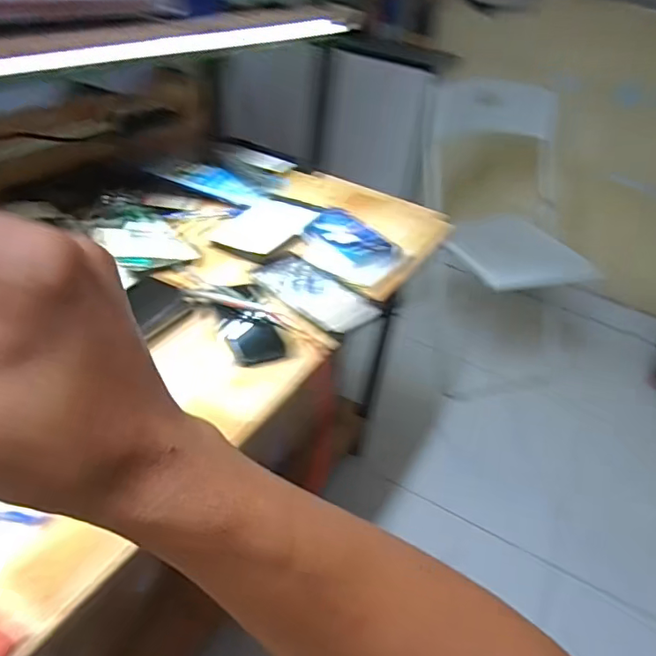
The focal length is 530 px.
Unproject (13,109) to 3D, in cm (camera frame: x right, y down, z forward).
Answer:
(-49.0, -34.0, 83.2)

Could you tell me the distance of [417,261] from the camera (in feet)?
2.869

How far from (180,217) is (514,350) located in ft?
4.390

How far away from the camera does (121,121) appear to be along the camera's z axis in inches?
36.92

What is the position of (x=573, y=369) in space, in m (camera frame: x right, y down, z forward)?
(0.854, 0.146, 1.855)

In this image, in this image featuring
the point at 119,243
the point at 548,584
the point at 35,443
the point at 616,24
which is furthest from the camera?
the point at 616,24

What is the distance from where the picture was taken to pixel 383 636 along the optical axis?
0.207m

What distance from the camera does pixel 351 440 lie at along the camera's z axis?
4.427ft

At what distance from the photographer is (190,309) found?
66.7 cm

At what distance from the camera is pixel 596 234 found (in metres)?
2.036

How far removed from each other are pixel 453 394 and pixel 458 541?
0.574m

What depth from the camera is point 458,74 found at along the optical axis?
6.702 ft

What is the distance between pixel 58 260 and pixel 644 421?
2.093m

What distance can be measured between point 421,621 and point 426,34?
88.47 inches

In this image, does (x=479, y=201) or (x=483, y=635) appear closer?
(x=483, y=635)

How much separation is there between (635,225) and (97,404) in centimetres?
214.2

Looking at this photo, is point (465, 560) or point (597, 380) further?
point (597, 380)

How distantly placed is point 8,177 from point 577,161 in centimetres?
186.0

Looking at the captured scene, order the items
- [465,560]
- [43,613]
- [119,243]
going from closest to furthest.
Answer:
[43,613], [119,243], [465,560]

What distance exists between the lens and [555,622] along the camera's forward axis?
113.1 centimetres

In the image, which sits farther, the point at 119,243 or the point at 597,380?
the point at 597,380

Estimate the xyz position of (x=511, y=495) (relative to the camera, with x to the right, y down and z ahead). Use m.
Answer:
(0.599, 0.545, 1.740)

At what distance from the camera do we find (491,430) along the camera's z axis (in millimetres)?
1792
